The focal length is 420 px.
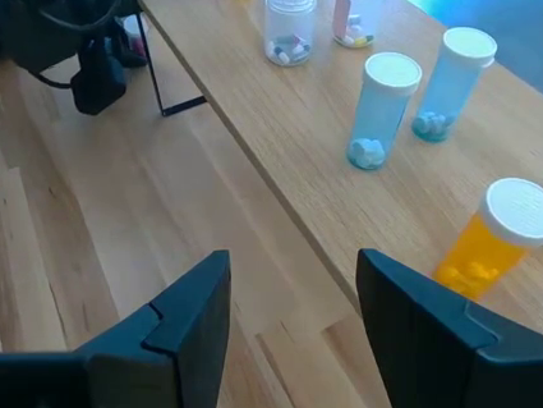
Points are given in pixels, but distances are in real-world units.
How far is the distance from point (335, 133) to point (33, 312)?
0.910 ft

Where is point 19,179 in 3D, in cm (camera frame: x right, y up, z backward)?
(-25.5, 2.5, -40.9)

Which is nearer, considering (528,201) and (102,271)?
(528,201)

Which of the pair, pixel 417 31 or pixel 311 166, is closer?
pixel 311 166

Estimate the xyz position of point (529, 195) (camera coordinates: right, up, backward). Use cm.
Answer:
(9.3, 0.3, -15.1)

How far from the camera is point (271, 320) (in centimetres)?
33.5

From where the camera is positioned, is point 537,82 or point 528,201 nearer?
point 528,201

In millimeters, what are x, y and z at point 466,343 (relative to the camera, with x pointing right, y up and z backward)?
(29, -20, -62)

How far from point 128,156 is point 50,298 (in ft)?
0.529

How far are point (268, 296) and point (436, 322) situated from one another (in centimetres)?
28.5

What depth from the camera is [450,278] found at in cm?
18.8

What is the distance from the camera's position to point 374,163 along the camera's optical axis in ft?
0.766

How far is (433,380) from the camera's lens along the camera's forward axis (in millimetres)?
71

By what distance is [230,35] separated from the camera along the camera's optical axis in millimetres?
313

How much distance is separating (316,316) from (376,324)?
25.4 cm

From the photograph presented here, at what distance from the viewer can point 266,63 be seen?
294 millimetres

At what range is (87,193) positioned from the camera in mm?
401

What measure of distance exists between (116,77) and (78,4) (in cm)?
9.8

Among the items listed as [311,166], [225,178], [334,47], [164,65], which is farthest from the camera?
[164,65]

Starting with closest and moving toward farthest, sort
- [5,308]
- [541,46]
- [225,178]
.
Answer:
[5,308]
[225,178]
[541,46]

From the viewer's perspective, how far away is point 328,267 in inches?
8.15

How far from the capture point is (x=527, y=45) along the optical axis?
1.963 meters

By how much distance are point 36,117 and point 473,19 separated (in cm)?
224.4
